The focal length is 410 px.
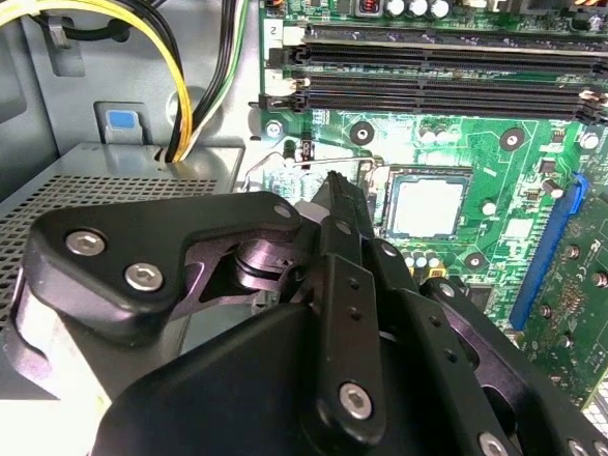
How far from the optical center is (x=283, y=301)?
0.115 metres

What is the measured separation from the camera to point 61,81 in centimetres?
19.7

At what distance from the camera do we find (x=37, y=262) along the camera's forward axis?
0.067m

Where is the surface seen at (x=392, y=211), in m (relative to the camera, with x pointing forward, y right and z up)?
(0.218, 0.047, 0.009)

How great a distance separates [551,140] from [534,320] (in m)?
0.107

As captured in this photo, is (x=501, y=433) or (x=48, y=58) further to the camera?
(x=48, y=58)

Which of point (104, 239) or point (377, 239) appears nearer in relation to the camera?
point (104, 239)

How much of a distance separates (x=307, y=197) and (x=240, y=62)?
7.4 centimetres

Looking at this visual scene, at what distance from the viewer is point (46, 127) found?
20.7 centimetres

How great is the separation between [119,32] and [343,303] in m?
0.171

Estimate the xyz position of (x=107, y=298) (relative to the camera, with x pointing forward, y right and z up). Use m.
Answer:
(0.066, -0.032, -0.011)

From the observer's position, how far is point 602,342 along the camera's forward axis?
18.7cm

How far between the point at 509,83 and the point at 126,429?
0.649ft

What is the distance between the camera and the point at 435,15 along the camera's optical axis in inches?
6.38

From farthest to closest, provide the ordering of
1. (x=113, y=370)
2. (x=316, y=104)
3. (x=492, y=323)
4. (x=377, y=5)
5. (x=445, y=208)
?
(x=445, y=208)
(x=316, y=104)
(x=377, y=5)
(x=492, y=323)
(x=113, y=370)

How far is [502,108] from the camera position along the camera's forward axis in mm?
190

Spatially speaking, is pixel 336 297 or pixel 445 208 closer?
pixel 336 297

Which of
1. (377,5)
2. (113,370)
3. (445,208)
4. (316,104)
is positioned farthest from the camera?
(445,208)

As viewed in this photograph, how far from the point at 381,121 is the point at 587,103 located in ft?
0.304

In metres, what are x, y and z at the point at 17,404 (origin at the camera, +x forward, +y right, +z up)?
(0.086, -0.061, -0.037)

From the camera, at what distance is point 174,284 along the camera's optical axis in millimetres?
74

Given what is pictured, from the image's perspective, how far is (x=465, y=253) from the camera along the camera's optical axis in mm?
239

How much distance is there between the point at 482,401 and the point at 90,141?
0.701 feet
